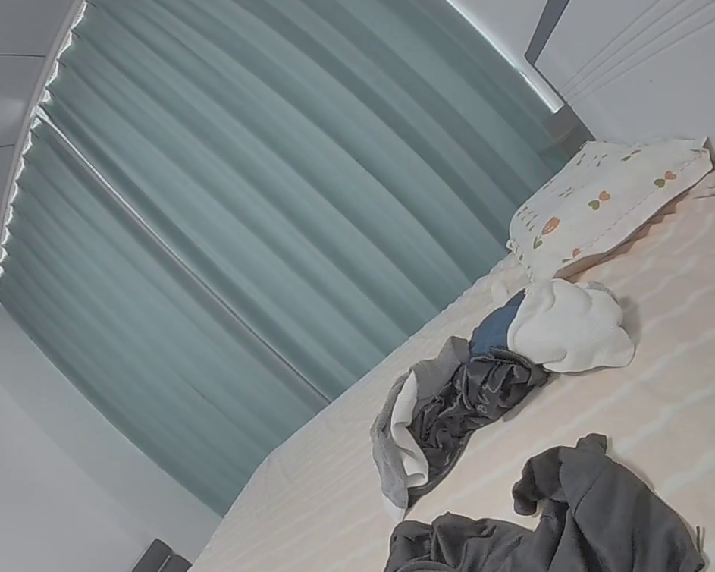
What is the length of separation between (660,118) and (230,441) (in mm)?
2658

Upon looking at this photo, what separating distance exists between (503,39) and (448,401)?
1.35 meters

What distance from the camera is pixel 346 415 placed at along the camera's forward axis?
1.26 meters

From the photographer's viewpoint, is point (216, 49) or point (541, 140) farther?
point (216, 49)

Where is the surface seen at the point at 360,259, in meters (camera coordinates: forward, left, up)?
(1.832, -0.013, 0.123)

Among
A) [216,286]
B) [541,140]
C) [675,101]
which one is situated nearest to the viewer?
[675,101]

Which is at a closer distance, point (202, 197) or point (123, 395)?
point (202, 197)

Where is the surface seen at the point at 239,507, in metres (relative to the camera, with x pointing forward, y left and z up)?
(1.458, 0.525, -0.905)

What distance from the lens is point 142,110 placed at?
189.5 cm

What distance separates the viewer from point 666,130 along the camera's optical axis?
2.141 feet

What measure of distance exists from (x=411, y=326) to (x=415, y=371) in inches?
50.47

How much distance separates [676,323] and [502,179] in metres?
1.31

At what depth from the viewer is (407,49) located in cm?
154.3

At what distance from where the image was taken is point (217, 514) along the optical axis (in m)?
2.73

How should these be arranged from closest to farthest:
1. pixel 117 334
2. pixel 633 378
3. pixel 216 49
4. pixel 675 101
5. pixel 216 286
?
pixel 633 378 < pixel 675 101 < pixel 216 49 < pixel 216 286 < pixel 117 334

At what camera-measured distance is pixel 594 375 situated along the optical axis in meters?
0.44

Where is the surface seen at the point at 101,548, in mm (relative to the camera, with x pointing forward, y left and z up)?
(2128, 1917, -1734)

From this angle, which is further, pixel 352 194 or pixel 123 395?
pixel 123 395

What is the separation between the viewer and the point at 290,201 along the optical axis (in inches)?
72.39

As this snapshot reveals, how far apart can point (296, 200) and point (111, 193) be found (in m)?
1.14

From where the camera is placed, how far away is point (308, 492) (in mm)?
919

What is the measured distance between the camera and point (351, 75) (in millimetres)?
1625

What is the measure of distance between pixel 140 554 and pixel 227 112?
9.557 ft
